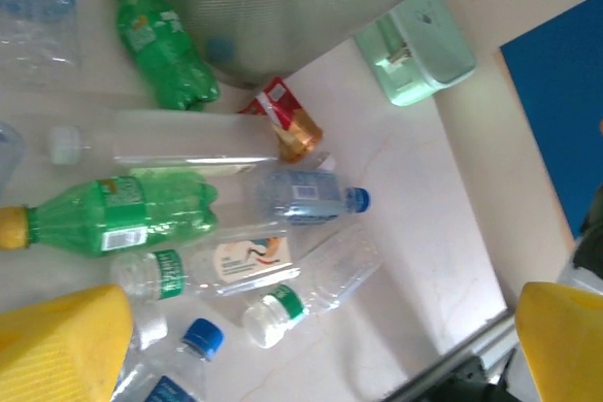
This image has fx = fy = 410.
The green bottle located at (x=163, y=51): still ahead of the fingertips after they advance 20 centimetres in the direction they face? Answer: yes
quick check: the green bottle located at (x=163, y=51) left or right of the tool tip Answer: left
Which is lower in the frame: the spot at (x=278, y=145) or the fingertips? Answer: the fingertips
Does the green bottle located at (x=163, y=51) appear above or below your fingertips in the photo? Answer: above
